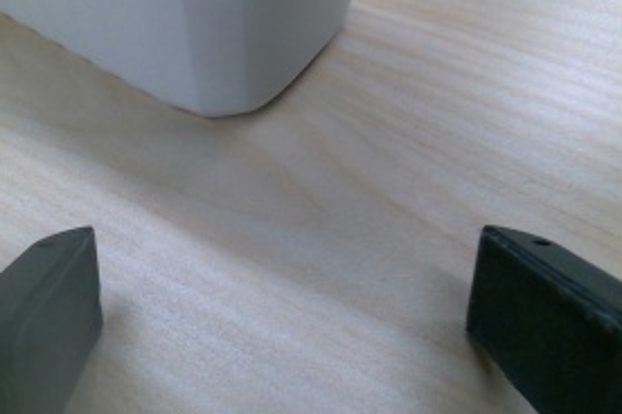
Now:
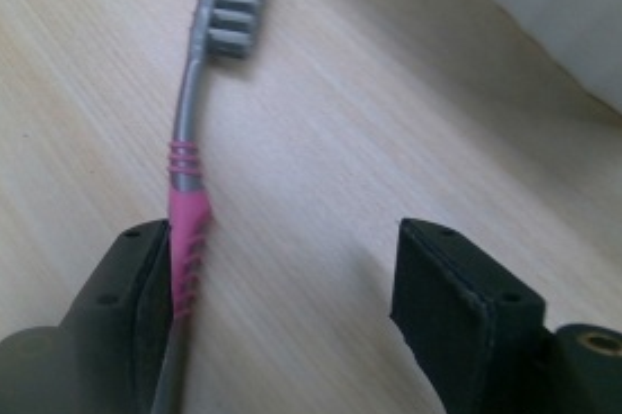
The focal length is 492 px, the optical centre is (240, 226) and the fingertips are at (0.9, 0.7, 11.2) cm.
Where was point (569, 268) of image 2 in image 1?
[186, 268]
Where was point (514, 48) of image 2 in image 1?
[104, 86]
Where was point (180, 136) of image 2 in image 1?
out of view
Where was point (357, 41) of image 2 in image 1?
out of view
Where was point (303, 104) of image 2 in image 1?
out of view
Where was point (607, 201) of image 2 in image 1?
[213, 195]
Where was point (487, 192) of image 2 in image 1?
[91, 216]
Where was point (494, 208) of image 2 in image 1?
[100, 230]
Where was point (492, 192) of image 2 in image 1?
[96, 215]
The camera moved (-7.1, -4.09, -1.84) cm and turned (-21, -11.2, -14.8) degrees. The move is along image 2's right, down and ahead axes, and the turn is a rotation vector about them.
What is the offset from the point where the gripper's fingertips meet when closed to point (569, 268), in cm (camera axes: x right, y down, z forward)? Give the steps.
Same point in image 1: (186, 268)
Lens distortion: small
Without the rotation = (186, 268) rotated by (21, 11.2, 14.8) degrees = (297, 82)
Shift in x = 297 - 569 = -272 px
Pixels from centre = 297 - 240 = 57 px
Depth = (focal length * move right - pixels from centre * move ahead) / shift = (492 * (-7.1) - 57 * (-1.84)) / (-272) = (-3493.2 - (-104.88)) / (-272) = -3388.32 / (-272) = 12.5 cm
Right of the camera = (x - centre x) * depth / focal length = (569 - 240) * 12.5 / 492 = 8.4 cm
Down from the camera = (y - centre y) * depth / focal length = (268 - 226) * 12.5 / 492 = 1.1 cm
Offset = (right, down, depth) - fingertips = (8.4, 1.1, 12.5) - (0.9, 0.7, 11.2) = (7.5, 0.4, 1.3) cm
Would closing now pinch that exact spot? no
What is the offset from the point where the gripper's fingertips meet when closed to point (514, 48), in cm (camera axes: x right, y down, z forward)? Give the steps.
Same point in image 1: (104, 86)
Lens distortion: small
Without the rotation = (104, 86) rotated by (21, 11.2, 14.8) degrees = (259, -158)
Shift in x = 259 - 514 = -255 px
Pixels from centre = 259 - 240 = 19 px
Depth = (focal length * move right - pixels from centre * move ahead) / shift = (492 * (-7.1) - 19 * (-1.84)) / (-255) = (-3493.2 - (-34.96)) / (-255) = -3458.24 / (-255) = 13.6 cm
Right of the camera = (x - centre x) * depth / focal length = (514 - 240) * 13.6 / 492 = 7.6 cm
Down from the camera = (y - centre y) * depth / focal length = (48 - 226) * 13.6 / 492 = -4.9 cm
Offset = (right, down, depth) - fingertips = (7.6, -4.9, 13.6) - (0.9, 0.7, 11.2) = (6.7, -5.6, 2.4) cm
Would closing now pinch that exact spot? no
